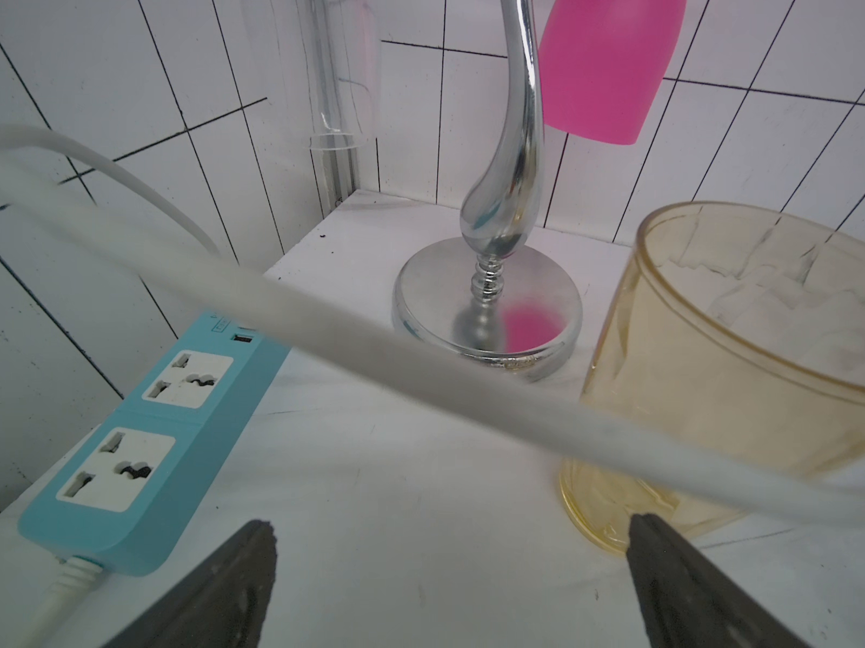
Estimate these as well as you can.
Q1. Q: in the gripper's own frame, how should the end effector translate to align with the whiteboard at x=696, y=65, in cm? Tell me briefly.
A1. No whiteboard in view, so I can't say.

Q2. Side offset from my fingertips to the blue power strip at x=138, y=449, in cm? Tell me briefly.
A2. Approximately 13.9 centimetres left.

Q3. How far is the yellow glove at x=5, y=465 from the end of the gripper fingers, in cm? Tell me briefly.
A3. I don't see any yellow glove in this image.

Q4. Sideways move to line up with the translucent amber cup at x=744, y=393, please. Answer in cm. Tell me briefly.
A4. Best guess: 6.8 centimetres right.

